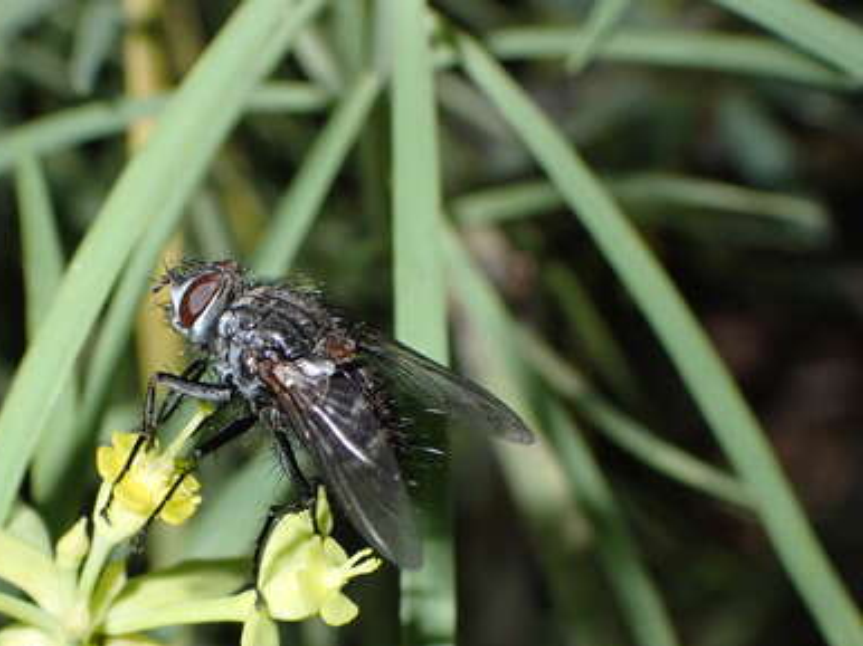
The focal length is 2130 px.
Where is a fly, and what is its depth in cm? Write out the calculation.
Location: (314, 390)
Endpoints: (166, 282), (528, 443)
Apparent size = √((528 − 166)² + (443 − 282)²) = 396 px
Physical size ≈ 1.3 cm
Distance = focal length × physical size / apparent size = 2130 × 1.3 / 396 = 7.0 cm
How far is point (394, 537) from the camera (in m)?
0.060
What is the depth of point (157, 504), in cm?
6.0
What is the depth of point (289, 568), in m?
0.058
